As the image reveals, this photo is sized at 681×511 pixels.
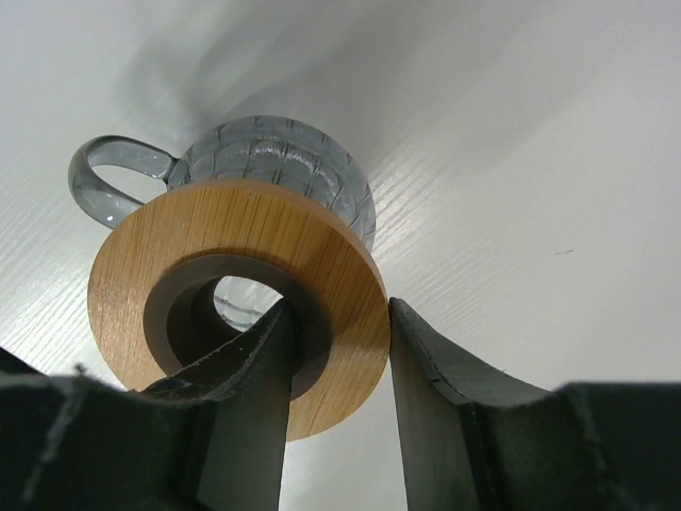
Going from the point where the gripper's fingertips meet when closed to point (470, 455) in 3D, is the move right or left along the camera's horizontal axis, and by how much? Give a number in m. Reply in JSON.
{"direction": "right", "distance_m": 0.018}

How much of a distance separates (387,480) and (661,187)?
0.28m

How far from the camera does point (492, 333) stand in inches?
10.79

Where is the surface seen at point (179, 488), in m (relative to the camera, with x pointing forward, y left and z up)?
(0.052, 0.021, -0.029)

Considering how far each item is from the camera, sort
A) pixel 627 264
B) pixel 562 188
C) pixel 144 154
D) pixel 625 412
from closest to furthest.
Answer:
pixel 625 412 → pixel 144 154 → pixel 562 188 → pixel 627 264

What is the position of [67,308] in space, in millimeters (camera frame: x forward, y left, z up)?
(261, 176, -32)

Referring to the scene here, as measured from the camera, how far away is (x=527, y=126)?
0.721ft

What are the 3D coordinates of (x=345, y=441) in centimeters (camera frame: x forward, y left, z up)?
(31.3, 0.0, -13.8)

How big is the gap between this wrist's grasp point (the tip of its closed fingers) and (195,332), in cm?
5.5

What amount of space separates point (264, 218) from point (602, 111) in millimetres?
197

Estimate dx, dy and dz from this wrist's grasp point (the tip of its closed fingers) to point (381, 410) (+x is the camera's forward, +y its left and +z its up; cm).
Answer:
(15.1, -2.7, -9.3)

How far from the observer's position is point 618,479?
0.03 m

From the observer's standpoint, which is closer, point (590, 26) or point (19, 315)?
point (590, 26)

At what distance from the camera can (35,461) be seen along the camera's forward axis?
3.0 centimetres

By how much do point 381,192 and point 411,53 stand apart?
7.1 cm

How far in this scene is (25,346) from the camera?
273 millimetres

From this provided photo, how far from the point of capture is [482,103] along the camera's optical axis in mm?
215

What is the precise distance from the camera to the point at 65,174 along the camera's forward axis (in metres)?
0.23

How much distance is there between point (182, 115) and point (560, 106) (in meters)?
0.20

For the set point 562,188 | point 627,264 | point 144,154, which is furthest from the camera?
point 627,264

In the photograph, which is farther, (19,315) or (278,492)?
(19,315)

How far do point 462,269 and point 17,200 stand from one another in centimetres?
26.0

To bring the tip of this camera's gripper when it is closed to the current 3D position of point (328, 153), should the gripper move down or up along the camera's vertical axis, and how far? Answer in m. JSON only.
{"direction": "up", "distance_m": 0.070}

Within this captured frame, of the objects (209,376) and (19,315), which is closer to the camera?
(209,376)

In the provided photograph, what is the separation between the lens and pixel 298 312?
5.20 inches

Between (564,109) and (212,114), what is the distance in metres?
0.18

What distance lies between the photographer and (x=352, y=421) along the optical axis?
0.30 meters
